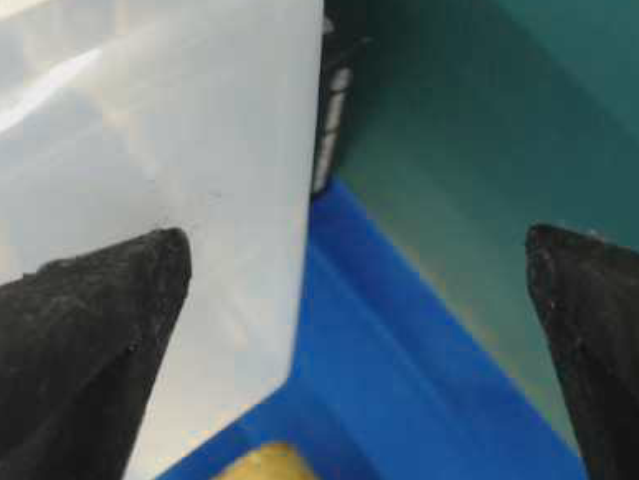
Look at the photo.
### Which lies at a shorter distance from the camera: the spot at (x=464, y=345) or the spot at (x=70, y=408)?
the spot at (x=70, y=408)

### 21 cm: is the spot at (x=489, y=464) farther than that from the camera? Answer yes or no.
yes

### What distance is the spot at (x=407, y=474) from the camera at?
36.5 cm

